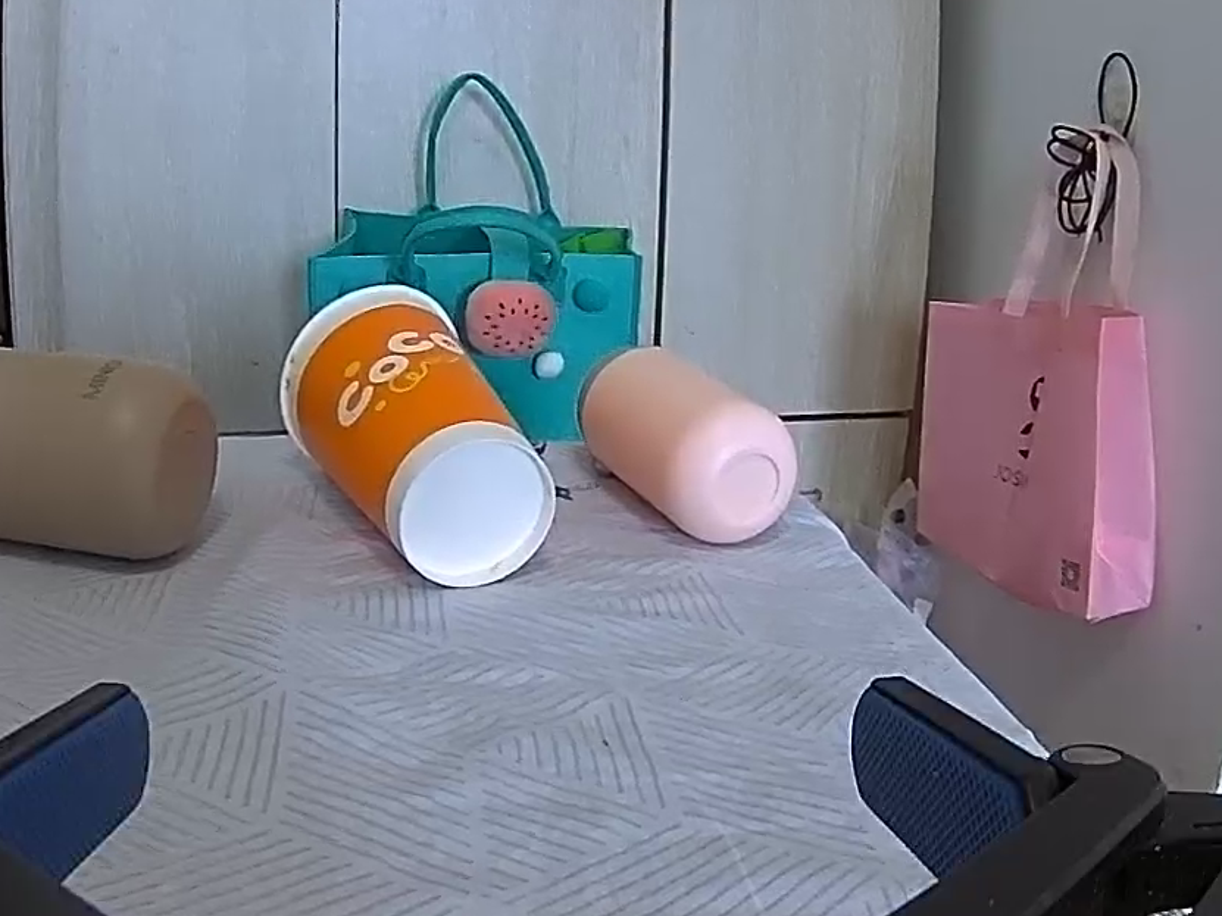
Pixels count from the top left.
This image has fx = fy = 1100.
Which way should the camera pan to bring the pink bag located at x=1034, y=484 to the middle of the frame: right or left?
right
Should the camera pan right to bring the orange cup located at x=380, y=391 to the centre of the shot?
no
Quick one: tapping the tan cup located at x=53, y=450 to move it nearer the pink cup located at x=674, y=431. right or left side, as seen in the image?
left
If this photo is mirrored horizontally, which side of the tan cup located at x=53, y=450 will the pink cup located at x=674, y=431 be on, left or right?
left
